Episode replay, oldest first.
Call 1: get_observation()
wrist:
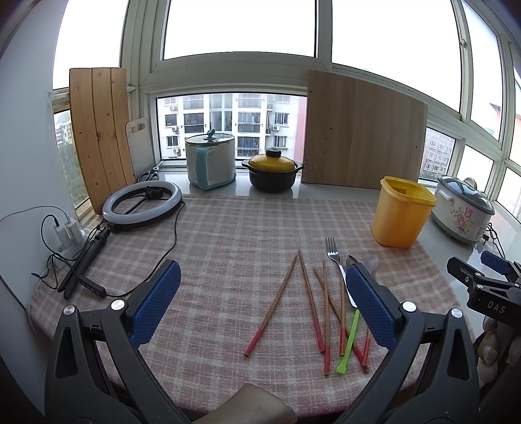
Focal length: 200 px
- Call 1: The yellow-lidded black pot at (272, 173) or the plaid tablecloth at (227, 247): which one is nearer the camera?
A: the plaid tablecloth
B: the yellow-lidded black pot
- A
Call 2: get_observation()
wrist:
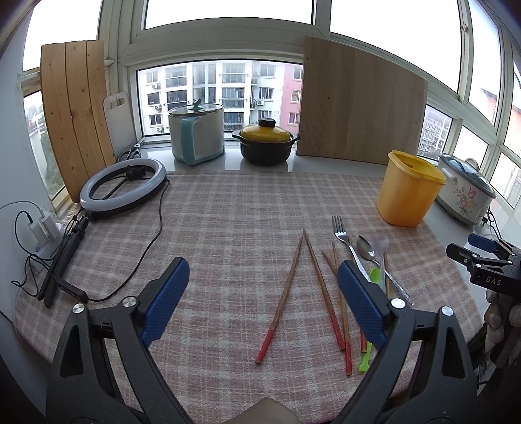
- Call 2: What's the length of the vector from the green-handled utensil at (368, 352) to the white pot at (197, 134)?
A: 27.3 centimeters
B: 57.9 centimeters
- B
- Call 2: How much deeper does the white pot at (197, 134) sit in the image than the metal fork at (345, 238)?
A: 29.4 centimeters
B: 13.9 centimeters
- B
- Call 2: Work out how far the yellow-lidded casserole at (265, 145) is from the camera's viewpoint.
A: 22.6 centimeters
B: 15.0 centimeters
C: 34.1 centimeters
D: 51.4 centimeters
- D
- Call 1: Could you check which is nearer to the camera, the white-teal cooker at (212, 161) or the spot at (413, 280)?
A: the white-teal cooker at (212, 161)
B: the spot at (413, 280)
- B
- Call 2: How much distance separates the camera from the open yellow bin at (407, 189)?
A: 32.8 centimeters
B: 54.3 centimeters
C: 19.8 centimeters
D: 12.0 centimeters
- A
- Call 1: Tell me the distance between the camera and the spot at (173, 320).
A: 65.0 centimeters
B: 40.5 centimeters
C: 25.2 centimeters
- C
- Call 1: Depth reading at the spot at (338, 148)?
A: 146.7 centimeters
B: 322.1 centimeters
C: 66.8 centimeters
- C
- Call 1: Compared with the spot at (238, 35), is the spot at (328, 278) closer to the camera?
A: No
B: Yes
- B
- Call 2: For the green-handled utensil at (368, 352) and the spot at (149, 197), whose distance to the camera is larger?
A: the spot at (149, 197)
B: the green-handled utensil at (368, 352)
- A
